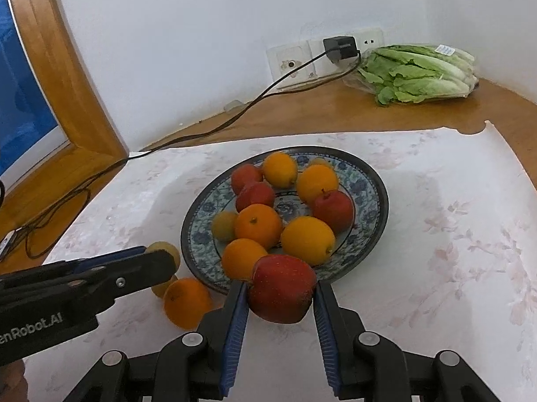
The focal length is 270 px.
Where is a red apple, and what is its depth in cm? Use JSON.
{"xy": [280, 291], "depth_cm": 10.8}
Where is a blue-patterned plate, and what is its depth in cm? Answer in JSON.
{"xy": [361, 182], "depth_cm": 23.0}
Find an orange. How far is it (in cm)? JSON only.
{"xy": [188, 299], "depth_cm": 16.3}
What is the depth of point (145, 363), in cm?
6.9
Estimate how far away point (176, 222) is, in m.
0.27
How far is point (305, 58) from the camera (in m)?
0.47
